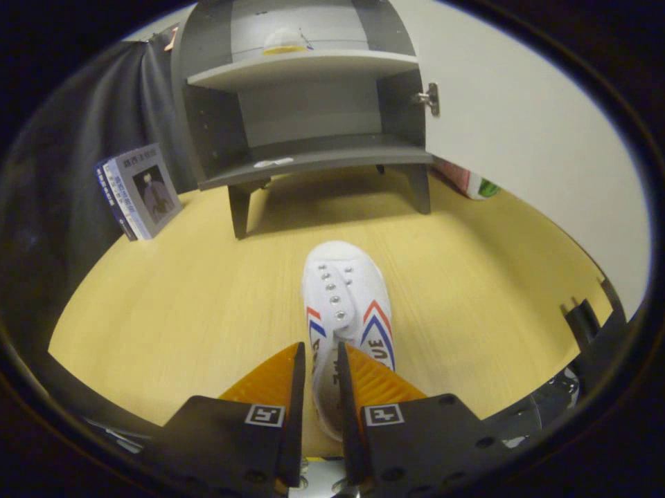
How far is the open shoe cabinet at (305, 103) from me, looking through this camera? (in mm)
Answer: Looks like 448 millimeters.
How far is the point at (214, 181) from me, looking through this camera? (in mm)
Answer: Looks like 282 millimeters.
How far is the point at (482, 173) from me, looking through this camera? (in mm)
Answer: Looks like 198 millimeters.
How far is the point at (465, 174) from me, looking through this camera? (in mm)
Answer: Looks like 387 millimeters.
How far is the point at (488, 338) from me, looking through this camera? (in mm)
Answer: Looks like 179 millimeters.
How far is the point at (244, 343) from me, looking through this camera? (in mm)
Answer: Looks like 214 millimeters.
